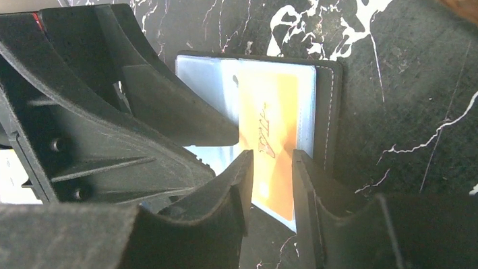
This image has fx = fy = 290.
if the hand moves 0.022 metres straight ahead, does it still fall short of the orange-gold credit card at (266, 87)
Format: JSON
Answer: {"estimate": true}
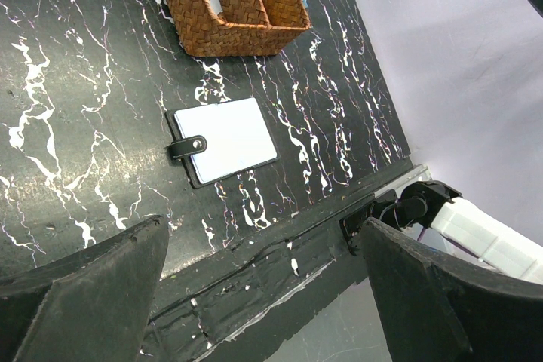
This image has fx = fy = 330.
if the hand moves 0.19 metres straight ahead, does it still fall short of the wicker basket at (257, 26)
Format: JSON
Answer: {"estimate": true}
